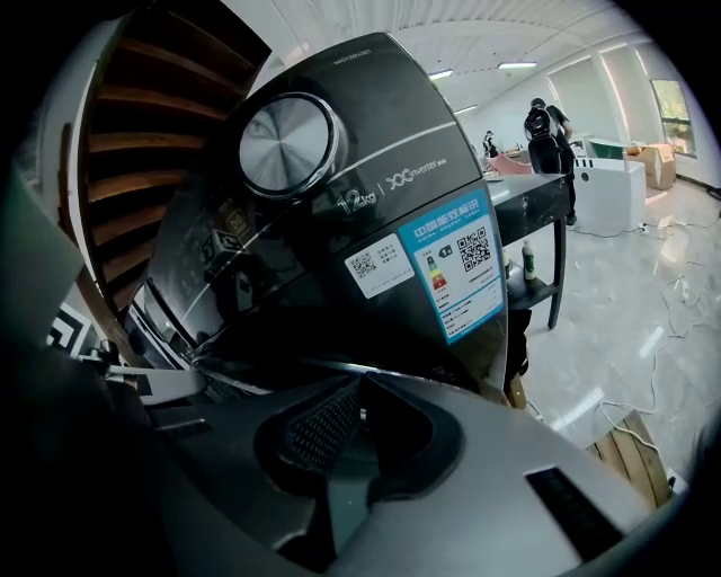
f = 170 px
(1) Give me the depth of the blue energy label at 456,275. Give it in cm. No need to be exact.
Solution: The depth is 12 centimetres.
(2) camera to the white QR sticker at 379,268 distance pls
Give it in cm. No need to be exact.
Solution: Its depth is about 11 centimetres.
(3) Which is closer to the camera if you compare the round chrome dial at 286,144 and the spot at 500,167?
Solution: the round chrome dial at 286,144
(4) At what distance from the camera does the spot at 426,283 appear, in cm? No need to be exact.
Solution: Depth: 12 centimetres.
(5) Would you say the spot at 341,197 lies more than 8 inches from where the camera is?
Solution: No
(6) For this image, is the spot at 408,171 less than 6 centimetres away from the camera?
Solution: No
